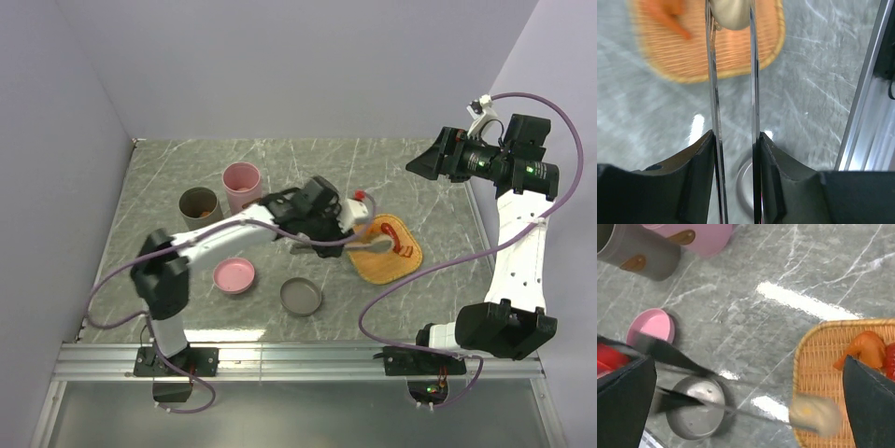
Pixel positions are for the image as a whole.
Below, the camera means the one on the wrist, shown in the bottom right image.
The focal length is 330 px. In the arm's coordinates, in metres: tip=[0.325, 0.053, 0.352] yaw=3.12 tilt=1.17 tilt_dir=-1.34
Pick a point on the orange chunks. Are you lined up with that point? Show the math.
Orange chunks: at (865, 349)
Where the gripper would land, going straight down: (887, 388)
Error right in the picture ≈ -0.018 m
Error up in the picture ≈ 0.050 m
Picture right, in the arm's axes = (cos(yaw), sin(yaw)) = (cos(3.12), sin(3.12)) = (-1.000, 0.022)
Picture up, in the arm's axes = (-sin(yaw), cos(yaw)) = (-0.022, -1.000)
Move = error right * picture right + error up * picture up = -0.018 * (-1.000, 0.022) + 0.050 * (-0.022, -1.000) = (0.017, -0.050) m
New position = tip + move = (0.325, 0.053) + (0.017, -0.050) = (0.342, 0.003) m
Distance to move = sqrt(0.017^2 + (-0.050)^2) = 0.053 m
Lined up (within 0.02 m)? 0.053 >= 0.02, so no
